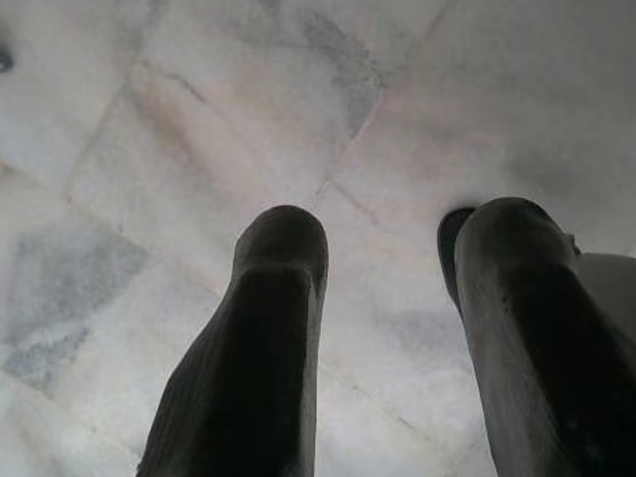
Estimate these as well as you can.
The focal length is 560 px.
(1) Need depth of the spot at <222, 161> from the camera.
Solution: 610 mm from the camera.
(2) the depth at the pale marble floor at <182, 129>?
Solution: Somewhere near 613 mm.
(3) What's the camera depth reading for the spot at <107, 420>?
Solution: About 676 mm.
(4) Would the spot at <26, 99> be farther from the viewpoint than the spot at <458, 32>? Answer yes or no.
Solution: yes
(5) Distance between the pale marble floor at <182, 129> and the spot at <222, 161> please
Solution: Looks like 56 mm.
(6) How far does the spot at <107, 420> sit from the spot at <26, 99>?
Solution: I'd say 379 mm.
